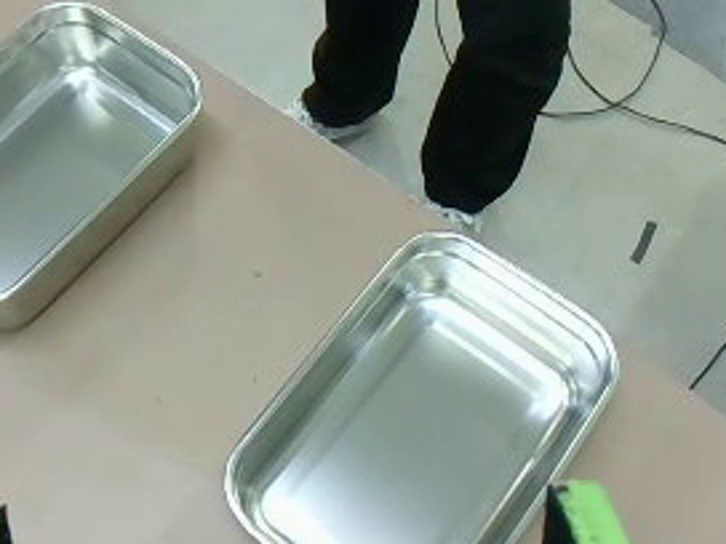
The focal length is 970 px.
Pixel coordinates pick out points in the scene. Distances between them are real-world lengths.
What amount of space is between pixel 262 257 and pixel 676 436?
0.252 metres

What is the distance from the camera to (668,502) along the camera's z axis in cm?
49.4

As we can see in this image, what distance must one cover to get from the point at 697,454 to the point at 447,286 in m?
0.170

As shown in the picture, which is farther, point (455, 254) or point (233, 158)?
point (233, 158)

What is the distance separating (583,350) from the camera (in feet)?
1.562

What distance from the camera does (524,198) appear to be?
1639 mm

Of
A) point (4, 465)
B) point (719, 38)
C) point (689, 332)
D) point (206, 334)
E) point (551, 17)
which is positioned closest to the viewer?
point (4, 465)

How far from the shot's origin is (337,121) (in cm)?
158.6

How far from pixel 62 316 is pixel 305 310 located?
134 mm

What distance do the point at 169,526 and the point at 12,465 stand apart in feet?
0.293

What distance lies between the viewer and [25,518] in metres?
0.456

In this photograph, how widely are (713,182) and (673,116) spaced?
0.153 m

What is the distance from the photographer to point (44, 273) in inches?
18.60

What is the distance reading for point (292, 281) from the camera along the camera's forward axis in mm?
530

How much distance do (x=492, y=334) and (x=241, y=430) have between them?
0.143 meters

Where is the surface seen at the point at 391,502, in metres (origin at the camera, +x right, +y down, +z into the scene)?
(0.016, 0.118, 0.482)

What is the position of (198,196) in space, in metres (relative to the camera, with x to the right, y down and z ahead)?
(-0.094, -0.044, 0.549)

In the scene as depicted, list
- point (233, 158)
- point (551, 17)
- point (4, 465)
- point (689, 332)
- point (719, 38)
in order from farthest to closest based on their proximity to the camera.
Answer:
point (719, 38), point (689, 332), point (551, 17), point (233, 158), point (4, 465)

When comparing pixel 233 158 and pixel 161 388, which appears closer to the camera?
pixel 161 388

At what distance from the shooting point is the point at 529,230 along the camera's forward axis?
1.611 meters

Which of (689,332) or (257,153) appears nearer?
(257,153)

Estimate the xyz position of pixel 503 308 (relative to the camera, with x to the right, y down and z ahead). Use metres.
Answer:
(0.073, 0.019, 0.498)

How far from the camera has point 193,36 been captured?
69.18 inches
